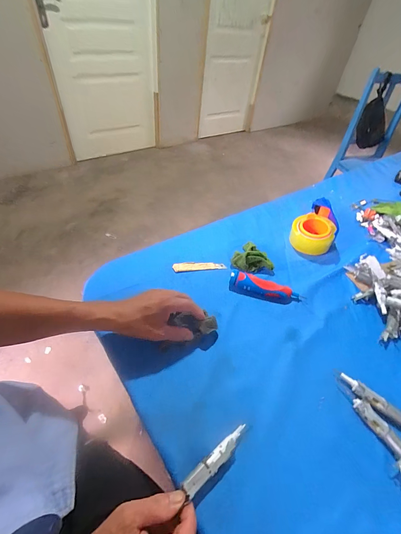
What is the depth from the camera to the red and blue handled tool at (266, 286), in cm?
54.9
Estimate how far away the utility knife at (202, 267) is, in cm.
59.9
